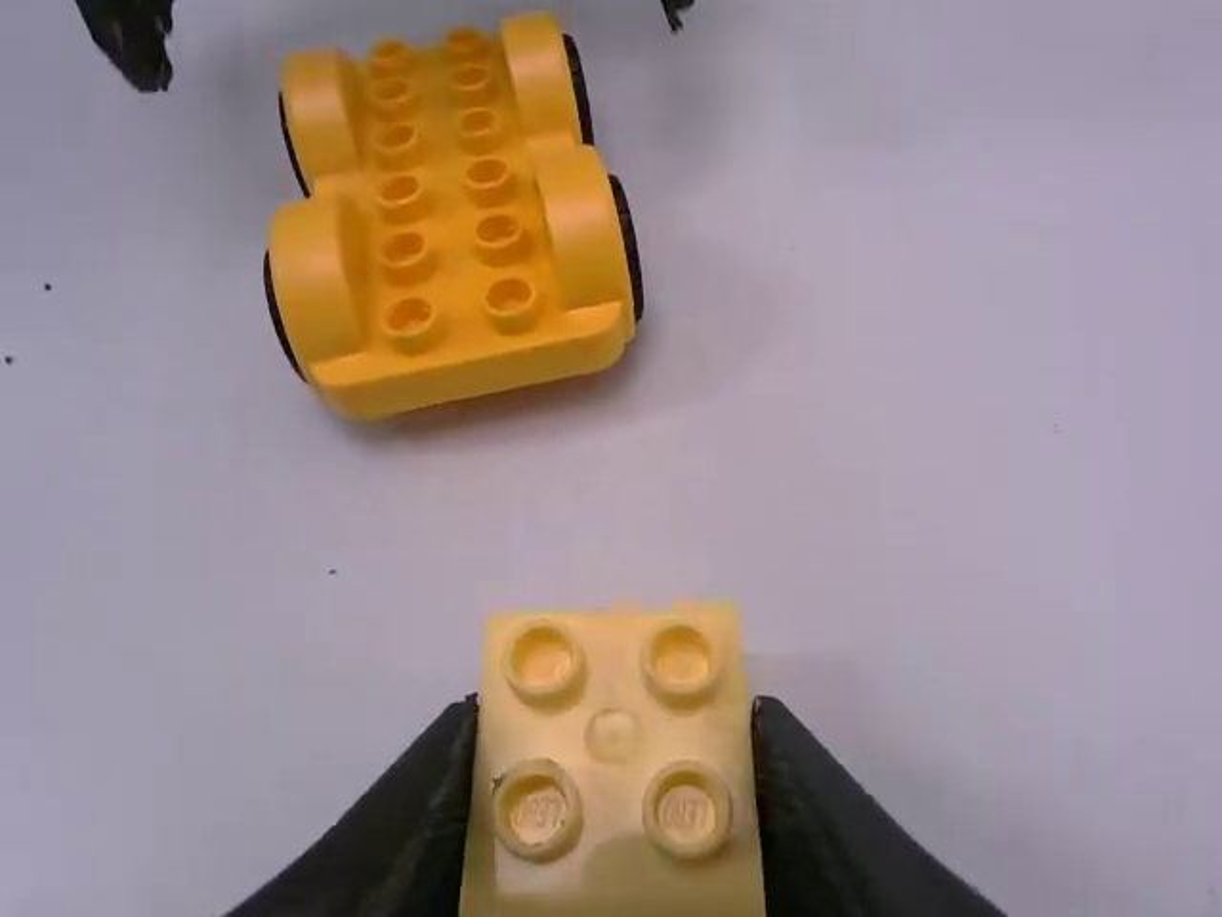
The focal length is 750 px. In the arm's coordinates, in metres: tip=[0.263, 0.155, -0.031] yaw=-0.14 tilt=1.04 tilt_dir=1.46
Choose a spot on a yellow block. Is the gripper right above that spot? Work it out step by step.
Yellow block: pixel (611, 734)
Going straight down, the gripper lands at: (618, 741)
Gap right in the picture ~ -0.001 m
Gap up in the picture ~ -0.001 m
Picture right, in the arm's axes = (cos(yaw), sin(yaw)) = (cos(-0.14), sin(-0.14)) = (0.990, -0.140)
Picture up, in the arm's axes = (-sin(yaw), cos(yaw)) = (0.140, 0.990)
Move = gap right * picture right + gap up * picture up = -0.001 * (0.990, -0.140) + (-0.001) * (0.140, 0.990) = (-0.001, -0.001) m
Target = tip + move = (0.263, 0.155) + (-0.001, -0.001) = (0.262, 0.154) m
Distance to move = sqrt((-0.001)**2 + (-0.001)**2) = 0.001 m
Lined up (within 0.02 m)? 0.001 < 0.02, so yes
